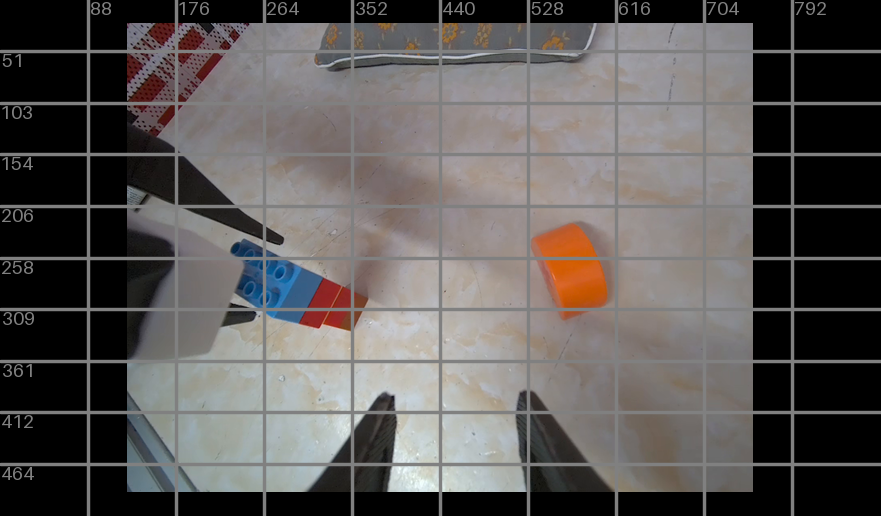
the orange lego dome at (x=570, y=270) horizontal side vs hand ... right
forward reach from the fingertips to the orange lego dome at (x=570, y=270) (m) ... 0.102
